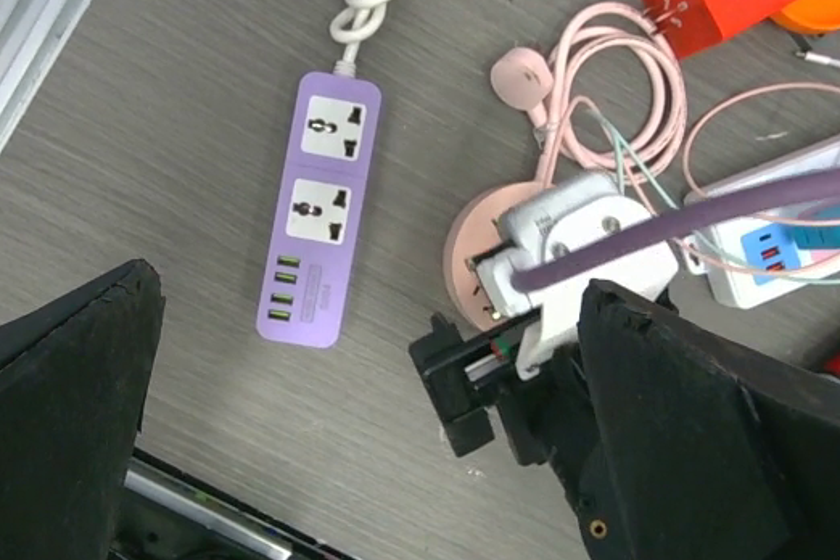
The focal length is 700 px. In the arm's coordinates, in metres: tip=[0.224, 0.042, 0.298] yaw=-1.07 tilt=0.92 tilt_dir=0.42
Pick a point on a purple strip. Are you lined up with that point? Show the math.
Purple strip: at (321, 210)
Where the gripper would land, going straight down: (331, 254)
Error right in the image ≈ -0.005 m
Error up in the image ≈ 0.026 m
Image right, in the arm's axes = (cos(yaw), sin(yaw)) = (cos(-1.07), sin(-1.07)) = (0.480, -0.877)
Image up, in the arm's axes = (-sin(yaw), cos(yaw)) = (0.877, 0.480)
Move = error right · image right + error up · image up = -0.005 · (0.480, -0.877) + 0.026 · (0.877, 0.480) = (0.020, 0.017) m
Goal = tip + move = (0.224, 0.042) + (0.020, 0.017) = (0.244, 0.059) m
Length of the move = √(0.020² + 0.017²) = 0.026 m
Lined up (within 0.02 m)? 0.026 ≥ 0.02, so no
